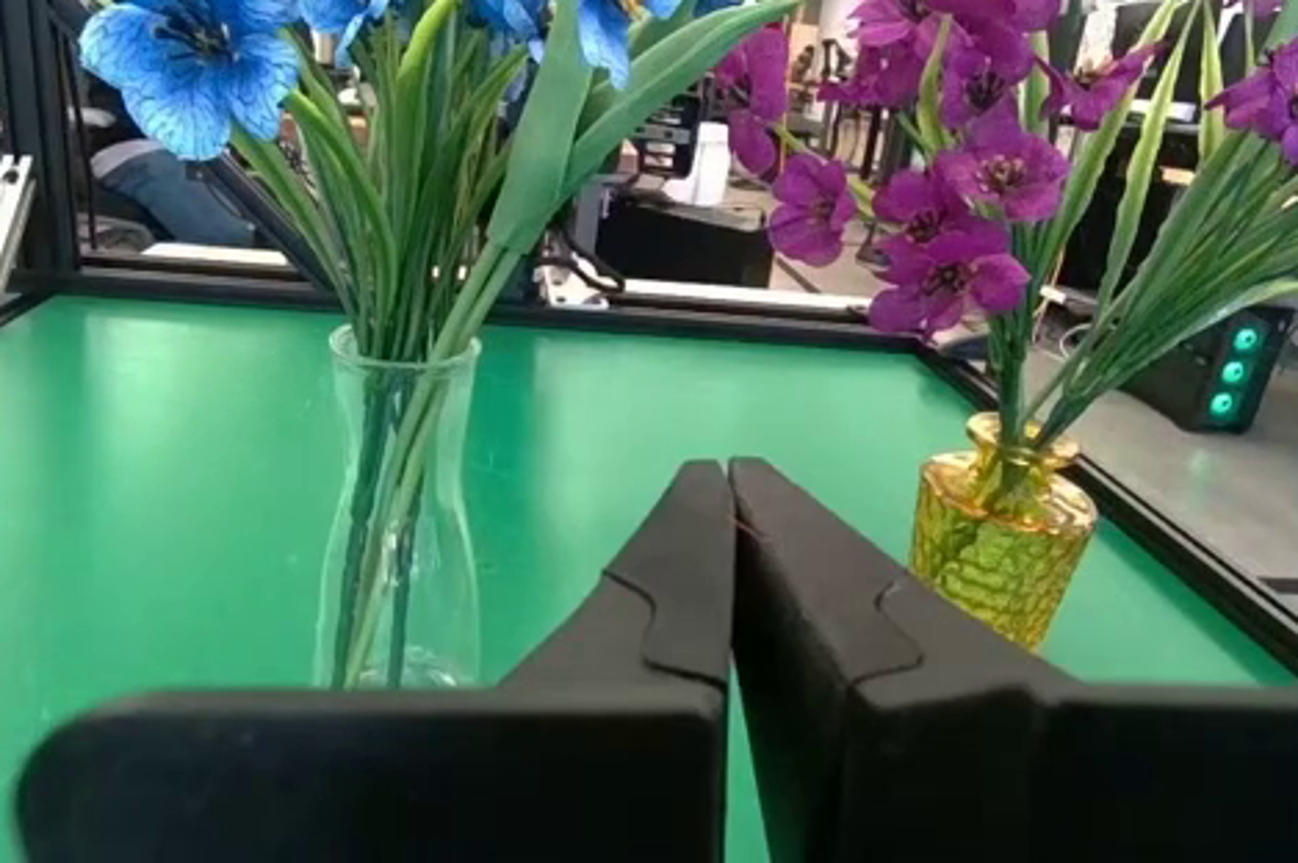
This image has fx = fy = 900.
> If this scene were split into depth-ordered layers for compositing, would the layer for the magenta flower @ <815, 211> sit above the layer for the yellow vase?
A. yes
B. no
A. yes
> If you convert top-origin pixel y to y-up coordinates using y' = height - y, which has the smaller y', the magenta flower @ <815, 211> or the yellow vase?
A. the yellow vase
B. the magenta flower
A. the yellow vase
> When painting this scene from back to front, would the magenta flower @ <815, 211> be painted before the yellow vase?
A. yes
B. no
B. no
